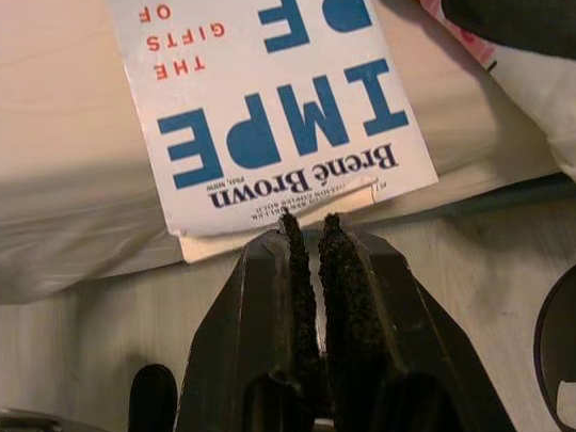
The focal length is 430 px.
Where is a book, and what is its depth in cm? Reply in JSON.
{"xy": [257, 80], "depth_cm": 24.0}
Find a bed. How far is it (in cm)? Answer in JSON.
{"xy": [22, 112], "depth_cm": 26.7}
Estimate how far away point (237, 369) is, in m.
0.06
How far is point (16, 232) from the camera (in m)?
0.32
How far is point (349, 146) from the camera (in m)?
0.24
